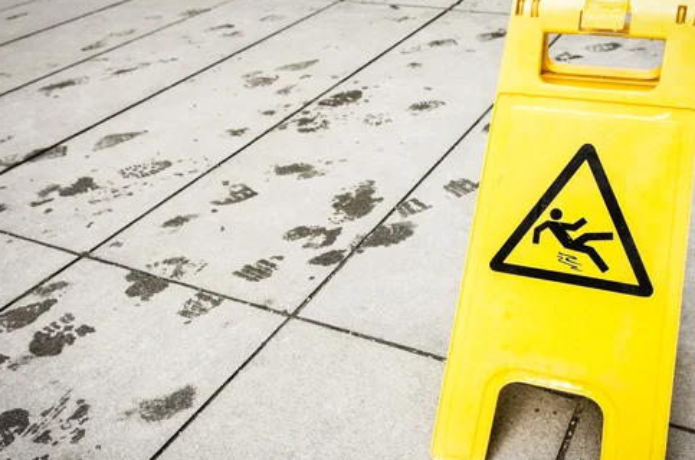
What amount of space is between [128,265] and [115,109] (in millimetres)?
1496

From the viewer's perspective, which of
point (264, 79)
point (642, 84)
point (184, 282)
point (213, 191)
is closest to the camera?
point (642, 84)

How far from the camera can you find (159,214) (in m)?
2.31

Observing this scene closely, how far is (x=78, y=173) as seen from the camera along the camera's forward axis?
268cm

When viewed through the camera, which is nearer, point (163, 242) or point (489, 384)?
point (489, 384)

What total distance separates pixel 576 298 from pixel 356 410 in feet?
2.01

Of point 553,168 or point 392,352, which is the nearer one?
point 553,168

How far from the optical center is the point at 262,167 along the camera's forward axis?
254 cm

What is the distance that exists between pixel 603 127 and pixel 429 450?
0.80m

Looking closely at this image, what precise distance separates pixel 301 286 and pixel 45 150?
177 cm

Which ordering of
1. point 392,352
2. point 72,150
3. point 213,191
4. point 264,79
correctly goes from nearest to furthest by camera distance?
point 392,352, point 213,191, point 72,150, point 264,79

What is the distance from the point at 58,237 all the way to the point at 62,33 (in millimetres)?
2897

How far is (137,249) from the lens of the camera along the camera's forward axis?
213 centimetres

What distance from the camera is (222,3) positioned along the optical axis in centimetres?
482

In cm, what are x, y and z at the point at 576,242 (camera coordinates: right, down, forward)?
(43, 2, 109)

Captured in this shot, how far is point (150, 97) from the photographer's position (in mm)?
3346

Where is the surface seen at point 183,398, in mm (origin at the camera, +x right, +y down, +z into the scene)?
(-430, 444, 1543)

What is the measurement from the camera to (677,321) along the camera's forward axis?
42.6 inches

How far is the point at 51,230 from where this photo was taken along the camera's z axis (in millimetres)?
2300

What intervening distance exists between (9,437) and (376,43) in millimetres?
2973

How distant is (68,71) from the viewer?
382cm

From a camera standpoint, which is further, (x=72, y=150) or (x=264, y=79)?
(x=264, y=79)

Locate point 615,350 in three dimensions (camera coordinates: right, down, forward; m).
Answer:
(0.53, 0.24, 1.13)
